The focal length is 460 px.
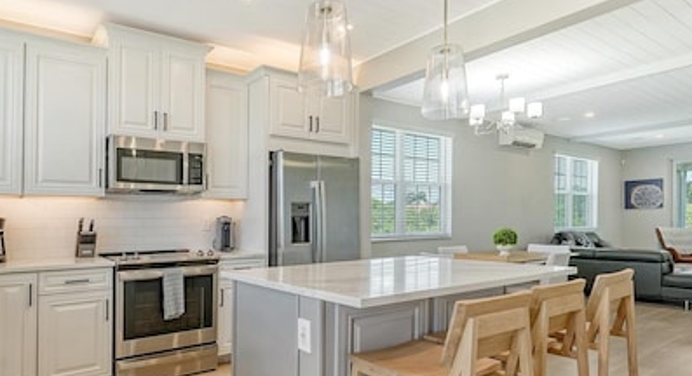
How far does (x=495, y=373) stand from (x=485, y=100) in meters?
4.97

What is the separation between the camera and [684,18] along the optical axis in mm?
4094

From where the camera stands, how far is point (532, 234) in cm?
818

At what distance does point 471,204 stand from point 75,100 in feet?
18.0

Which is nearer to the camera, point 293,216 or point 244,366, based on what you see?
point 244,366

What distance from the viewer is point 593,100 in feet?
21.4

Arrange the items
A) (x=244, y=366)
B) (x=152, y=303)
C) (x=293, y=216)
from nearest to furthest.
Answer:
(x=244, y=366)
(x=152, y=303)
(x=293, y=216)

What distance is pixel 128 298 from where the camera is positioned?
298cm

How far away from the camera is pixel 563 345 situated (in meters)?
2.17

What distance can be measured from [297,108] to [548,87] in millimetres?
3317

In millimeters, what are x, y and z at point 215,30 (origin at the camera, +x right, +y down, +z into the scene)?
(-1101, -1293, 3811)

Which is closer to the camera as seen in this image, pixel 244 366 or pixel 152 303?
pixel 244 366

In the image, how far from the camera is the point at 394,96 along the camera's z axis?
5.99 m

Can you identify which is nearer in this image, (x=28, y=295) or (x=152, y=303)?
(x=28, y=295)

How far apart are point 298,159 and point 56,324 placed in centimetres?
226

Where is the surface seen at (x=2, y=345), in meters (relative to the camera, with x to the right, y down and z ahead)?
(-2.11, 0.97, 2.48)

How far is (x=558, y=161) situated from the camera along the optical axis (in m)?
9.36

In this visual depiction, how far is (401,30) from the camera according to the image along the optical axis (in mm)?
3999

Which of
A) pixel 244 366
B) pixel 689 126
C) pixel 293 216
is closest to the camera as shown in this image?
pixel 244 366

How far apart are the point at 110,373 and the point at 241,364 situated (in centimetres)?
136

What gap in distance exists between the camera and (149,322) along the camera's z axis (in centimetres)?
307

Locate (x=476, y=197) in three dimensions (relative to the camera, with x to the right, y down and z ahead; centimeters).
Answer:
(188, 18, 716)

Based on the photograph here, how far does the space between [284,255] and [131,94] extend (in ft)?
5.77
